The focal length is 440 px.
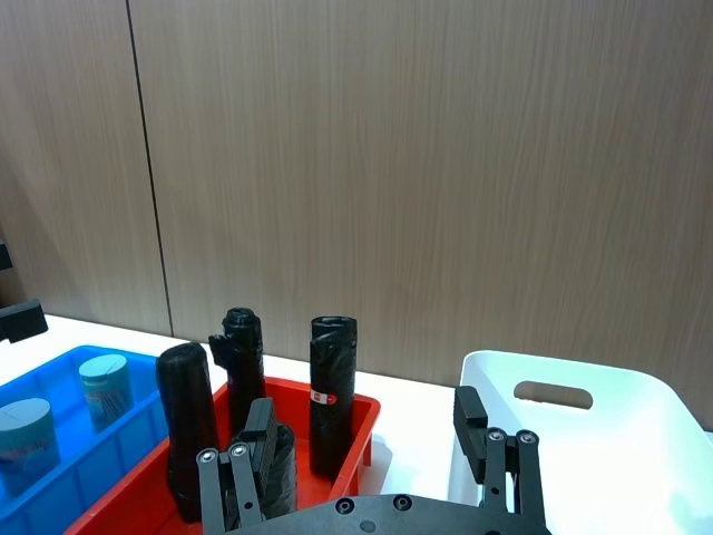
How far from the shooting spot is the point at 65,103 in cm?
66.6

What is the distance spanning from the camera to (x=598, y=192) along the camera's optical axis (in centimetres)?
48.9

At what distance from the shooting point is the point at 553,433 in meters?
0.477

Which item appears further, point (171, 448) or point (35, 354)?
point (35, 354)

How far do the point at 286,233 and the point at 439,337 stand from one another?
258 millimetres

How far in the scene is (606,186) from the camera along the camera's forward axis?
0.485 m

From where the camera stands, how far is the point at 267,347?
2.280ft

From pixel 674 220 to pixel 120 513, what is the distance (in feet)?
1.976

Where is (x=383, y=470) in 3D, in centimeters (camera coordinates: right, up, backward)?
(3.1, -21.7, -46.7)

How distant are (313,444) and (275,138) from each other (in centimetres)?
38.6

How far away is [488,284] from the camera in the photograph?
1.835ft

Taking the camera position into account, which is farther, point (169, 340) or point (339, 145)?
point (169, 340)

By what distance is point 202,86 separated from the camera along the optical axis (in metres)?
0.598

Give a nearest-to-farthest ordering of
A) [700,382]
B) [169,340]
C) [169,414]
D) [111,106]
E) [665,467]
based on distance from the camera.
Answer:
[169,414]
[665,467]
[700,382]
[111,106]
[169,340]

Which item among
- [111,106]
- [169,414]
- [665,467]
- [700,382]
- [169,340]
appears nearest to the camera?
[169,414]

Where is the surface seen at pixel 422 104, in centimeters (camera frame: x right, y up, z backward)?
(8.1, 19.4, -51.8)

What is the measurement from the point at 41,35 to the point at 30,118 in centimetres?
13.0

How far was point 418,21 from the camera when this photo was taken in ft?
1.619

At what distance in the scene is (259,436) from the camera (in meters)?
0.143

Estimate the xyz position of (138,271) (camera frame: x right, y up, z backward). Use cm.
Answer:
(-35.9, -0.5, -72.6)

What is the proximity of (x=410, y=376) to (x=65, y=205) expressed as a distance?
24.76 inches

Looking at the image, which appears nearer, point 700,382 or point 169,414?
point 169,414
